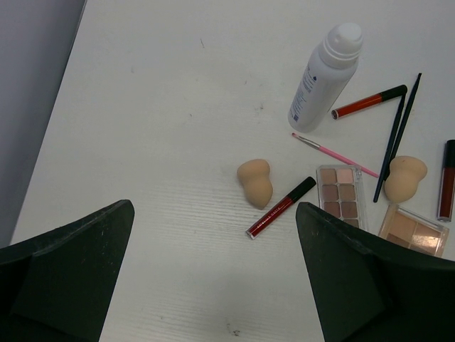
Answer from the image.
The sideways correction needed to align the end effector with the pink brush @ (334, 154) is 14.3 cm to the right.
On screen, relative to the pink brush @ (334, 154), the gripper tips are lower.
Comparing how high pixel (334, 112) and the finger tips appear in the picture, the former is higher.
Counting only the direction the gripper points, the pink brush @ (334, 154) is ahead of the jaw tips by 16.2 cm.
